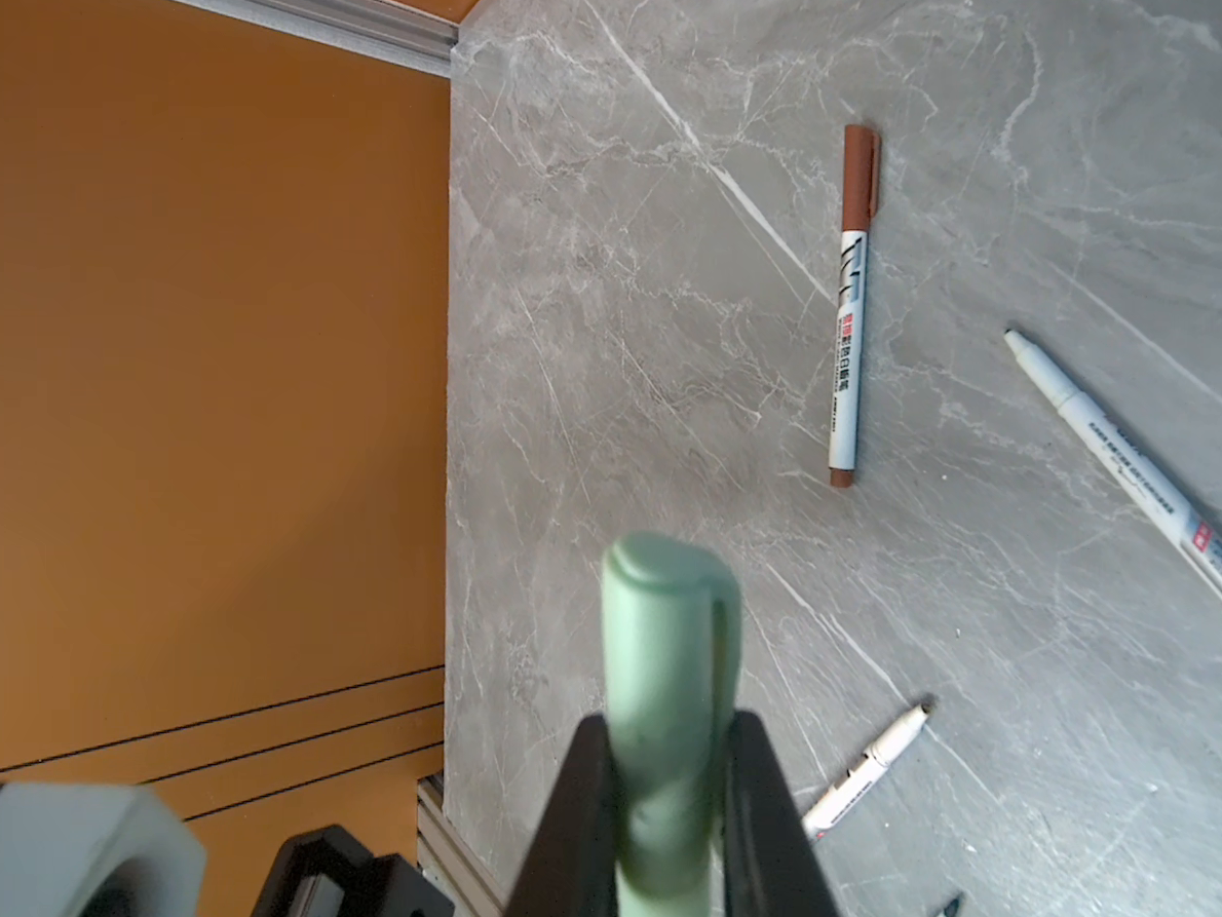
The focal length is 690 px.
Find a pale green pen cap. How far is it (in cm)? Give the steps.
Position in the image: (670, 601)
Opposite edges: (611, 745), (723, 745)
Apparent span = 723 - 611 = 112 px
Physical span ≈ 1.3 cm
Distance = focal length * physical span / apparent span = 690 * 1.3 / 112 = 8.0 cm
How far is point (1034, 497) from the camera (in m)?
0.234
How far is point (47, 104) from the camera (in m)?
0.557
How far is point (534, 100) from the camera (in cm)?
54.5
